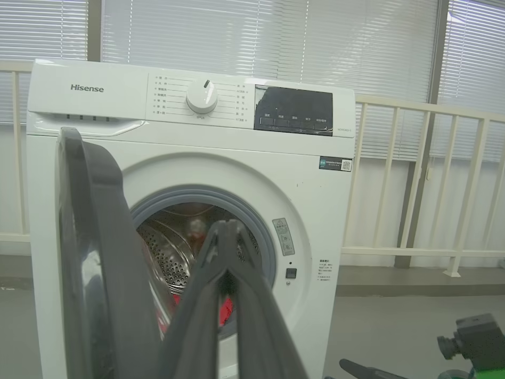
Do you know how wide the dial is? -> about 5.2 cm
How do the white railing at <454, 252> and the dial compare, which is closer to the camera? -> the dial
